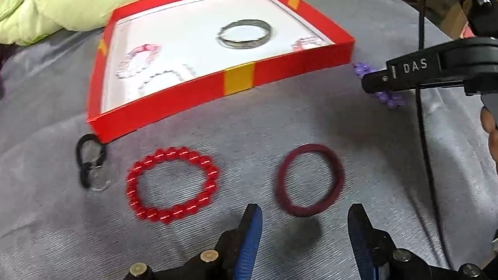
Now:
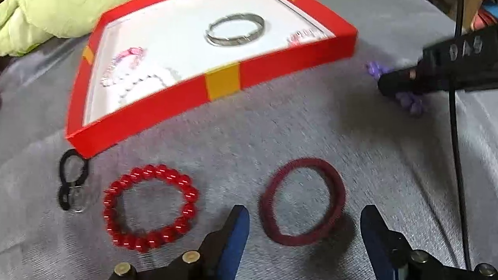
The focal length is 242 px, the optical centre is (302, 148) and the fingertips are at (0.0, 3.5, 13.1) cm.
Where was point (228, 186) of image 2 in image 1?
[245, 167]
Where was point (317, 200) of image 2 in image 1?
[321, 179]
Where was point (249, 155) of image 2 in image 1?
[262, 142]
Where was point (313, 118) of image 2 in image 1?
[315, 113]
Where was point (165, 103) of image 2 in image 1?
[184, 95]
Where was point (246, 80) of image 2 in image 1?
[258, 78]
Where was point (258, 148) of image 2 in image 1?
[269, 136]
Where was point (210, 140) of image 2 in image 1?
[227, 128]
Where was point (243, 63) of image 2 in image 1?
[256, 64]
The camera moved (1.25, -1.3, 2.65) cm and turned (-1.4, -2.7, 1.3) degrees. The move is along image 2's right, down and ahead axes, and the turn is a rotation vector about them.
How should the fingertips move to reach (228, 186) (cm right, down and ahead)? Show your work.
In image 1: (245, 167)
Lens distortion: small
Without the rotation = (245, 167) rotated by (1.4, 2.7, -1.3) degrees = (257, 162)
Disparity in x = 257 - 228 = 29 px
Pixels from centre = 257 - 302 = -45 px
Depth = (focal length × move right - pixels from centre × move ahead) / disparity = (242 × 1.25 - (-45) × 2.65) / 29 = (302.5 - (-119.25)) / 29 = 421.75 / 29 = 14.5 cm
Right of the camera ≈ -4.6 cm
Down from the camera ≈ 2.4 cm
From the fingertips = (right, down, depth) - fingertips = (-4.6, 2.4, 14.5) - (0.0, 3.5, 13.1) = (-4.6, -1.1, 1.4) cm
Between the fingers? no
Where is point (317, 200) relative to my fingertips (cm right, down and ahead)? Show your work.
In image 1: (321, 179)
Lens distortion: too large to triangulate
Estimated depth ≈ 13.7 cm
Right of the camera = (x - centre x) × depth / focal length = (317 - 302) × 13.7 / 242 = 0.8 cm
Down from the camera = (y - centre y) × depth / focal length = (200 - 148) × 13.7 / 242 = 2.9 cm
From the fingertips = (right, down, depth) - fingertips = (0.8, 2.9, 13.7) - (0.0, 3.5, 13.1) = (0.8, -0.6, 0.6) cm
Between the fingers? maybe
